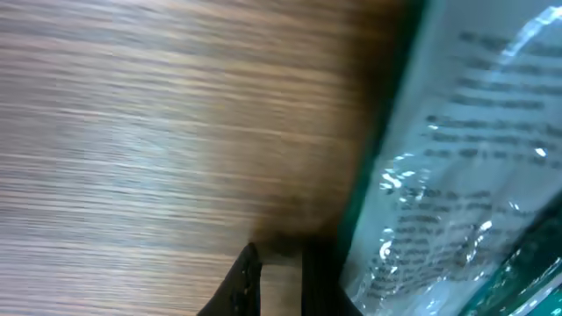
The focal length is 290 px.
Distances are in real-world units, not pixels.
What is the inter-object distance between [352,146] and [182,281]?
0.081 metres

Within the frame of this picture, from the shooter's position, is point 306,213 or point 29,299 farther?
point 29,299

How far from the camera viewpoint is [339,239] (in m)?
0.093

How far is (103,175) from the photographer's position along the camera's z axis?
8.1 cm

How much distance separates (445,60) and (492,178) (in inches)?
1.47

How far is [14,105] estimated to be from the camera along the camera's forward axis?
0.070 meters

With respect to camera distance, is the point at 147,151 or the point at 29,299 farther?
the point at 29,299

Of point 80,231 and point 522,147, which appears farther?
point 80,231

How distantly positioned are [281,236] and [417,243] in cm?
4.2

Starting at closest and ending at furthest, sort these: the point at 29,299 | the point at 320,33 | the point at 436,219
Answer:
the point at 320,33 → the point at 436,219 → the point at 29,299

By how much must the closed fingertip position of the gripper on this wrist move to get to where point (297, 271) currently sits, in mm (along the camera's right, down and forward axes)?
(6, 7, 8)

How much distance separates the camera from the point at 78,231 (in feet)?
0.304

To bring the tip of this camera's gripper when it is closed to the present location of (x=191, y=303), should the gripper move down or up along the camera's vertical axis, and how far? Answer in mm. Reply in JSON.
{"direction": "down", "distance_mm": 25}

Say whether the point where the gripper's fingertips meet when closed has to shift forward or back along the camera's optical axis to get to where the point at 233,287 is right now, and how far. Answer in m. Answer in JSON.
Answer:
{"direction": "back", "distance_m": 0.030}

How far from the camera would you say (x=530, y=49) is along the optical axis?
0.058 meters

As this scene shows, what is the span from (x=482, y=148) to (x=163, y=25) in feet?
0.265

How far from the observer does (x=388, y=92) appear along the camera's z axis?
6.8 cm

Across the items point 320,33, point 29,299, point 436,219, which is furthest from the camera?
point 29,299

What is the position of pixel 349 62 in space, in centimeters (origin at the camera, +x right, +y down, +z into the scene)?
(1.5, -2.2, 6.4)

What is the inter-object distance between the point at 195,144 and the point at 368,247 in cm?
6.1

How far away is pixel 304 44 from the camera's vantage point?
0.062 meters

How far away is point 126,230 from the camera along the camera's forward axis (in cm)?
9.2

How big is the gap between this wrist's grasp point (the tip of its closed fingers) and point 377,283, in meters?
0.036

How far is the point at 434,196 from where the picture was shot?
0.255ft

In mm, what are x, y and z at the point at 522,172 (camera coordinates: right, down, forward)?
(63, 4, 74)

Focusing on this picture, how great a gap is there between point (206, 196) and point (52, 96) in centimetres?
4.6

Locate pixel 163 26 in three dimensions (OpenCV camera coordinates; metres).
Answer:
(-0.025, -0.028, 0.061)
